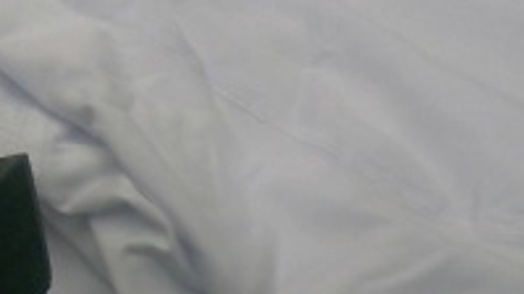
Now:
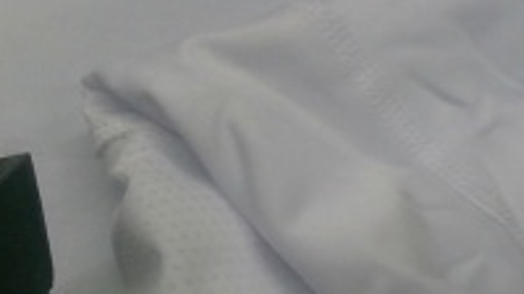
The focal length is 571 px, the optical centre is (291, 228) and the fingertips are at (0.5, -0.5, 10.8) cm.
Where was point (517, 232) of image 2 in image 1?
[191, 57]
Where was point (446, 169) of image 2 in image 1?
[140, 20]
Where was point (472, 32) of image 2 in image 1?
out of view
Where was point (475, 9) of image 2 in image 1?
out of view
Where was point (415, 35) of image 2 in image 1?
out of view
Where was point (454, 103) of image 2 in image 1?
out of view
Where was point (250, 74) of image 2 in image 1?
out of view
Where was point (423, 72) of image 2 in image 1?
out of view
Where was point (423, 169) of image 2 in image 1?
[122, 22]
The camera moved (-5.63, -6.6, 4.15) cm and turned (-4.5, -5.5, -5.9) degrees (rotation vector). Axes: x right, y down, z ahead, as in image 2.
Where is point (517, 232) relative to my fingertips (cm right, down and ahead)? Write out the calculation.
In image 1: (191, 57)
Lens distortion: small
With the camera's turn undone = (191, 57) rotated by (4.5, 5.5, 5.9) degrees = (265, 2)
Disparity in x = 265 − 517 = -252 px
Pixels from centre = 265 − 291 = -26 px
Depth = (focal length × move right − pixels from centre × move ahead) / disparity = (571 × (-5.63) − (-26) × 4.15) / (-252) = (-3214.73 − (-107.9)) / (-252) = -3106.83 / (-252) = 12.3 cm
Right of the camera = (x − centre x) × depth / focal length = (517 − 291) × 12.3 / 571 = 4.9 cm
Down from the camera = (y − centre y) × depth / focal length = (232 − 228) × 12.3 / 571 = 0.1 cm
Offset = (right, down, depth) − fingertips = (4.9, 0.1, 12.3) − (0.5, -0.5, 10.8) = (4.4, 0.6, 1.5) cm
Between the fingers? maybe
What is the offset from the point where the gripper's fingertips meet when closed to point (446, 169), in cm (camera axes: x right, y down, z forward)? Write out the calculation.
In image 1: (140, 20)
Lens distortion: small
With the camera's turn undone = (140, 20) rotated by (4.5, 5.5, 5.9) degrees = (218, -40)
Disparity in x = 218 − 446 = -228 px
Pixels from centre = 218 − 291 = -73 px
Depth = (focal length × move right − pixels from centre × move ahead) / disparity = (571 × (-5.63) − (-73) × 4.15) / (-228) = (-3214.73 − (-302.95)) / (-228) = -2911.78 / (-228) = 12.8 cm
Right of the camera = (x − centre x) × depth / focal length = (446 − 291) × 12.8 / 571 = 3.5 cm
Down from the camera = (y − centre y) × depth / focal length = (169 − 228) × 12.8 / 571 = -1.3 cm
Offset = (right, down, depth) − fingertips = (3.5, -1.3, 12.8) − (0.5, -0.5, 10.8) = (3.0, -0.8, 2.0) cm
Between the fingers? no
